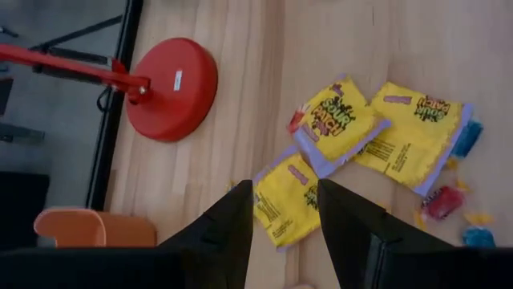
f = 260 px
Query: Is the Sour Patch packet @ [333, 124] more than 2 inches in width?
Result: yep
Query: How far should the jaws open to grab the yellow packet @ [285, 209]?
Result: 2.8 inches
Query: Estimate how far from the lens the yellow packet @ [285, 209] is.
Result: 9.9 inches
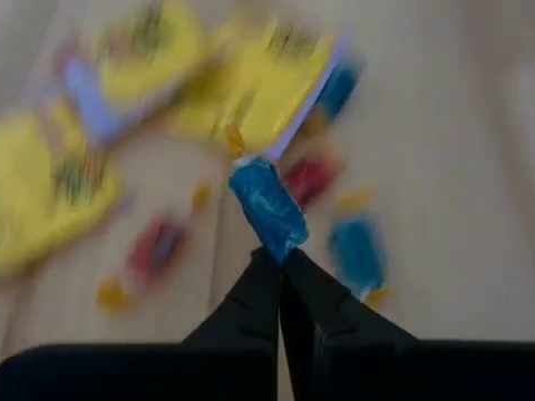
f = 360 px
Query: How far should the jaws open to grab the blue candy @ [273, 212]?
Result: 0.5 inches
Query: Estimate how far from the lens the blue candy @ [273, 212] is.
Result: 4.0 inches
